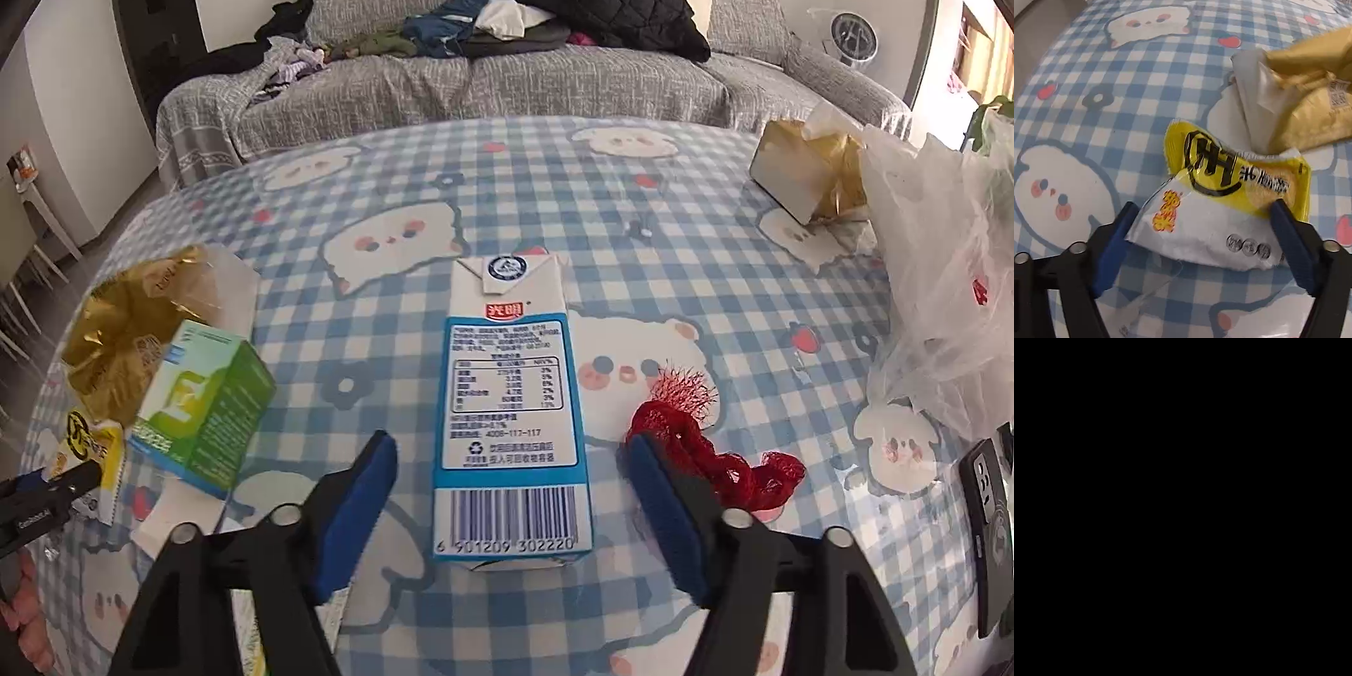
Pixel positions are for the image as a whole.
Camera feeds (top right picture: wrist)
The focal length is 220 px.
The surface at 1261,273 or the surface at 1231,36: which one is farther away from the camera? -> The surface at 1231,36
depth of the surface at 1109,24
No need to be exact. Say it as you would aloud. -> Twenty-one centimetres
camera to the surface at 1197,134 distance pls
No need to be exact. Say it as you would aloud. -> Eleven centimetres
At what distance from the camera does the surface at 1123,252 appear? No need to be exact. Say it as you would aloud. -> Nine centimetres
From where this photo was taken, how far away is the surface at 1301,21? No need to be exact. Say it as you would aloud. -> Twenty centimetres
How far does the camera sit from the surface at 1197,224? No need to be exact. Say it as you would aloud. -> Ten centimetres
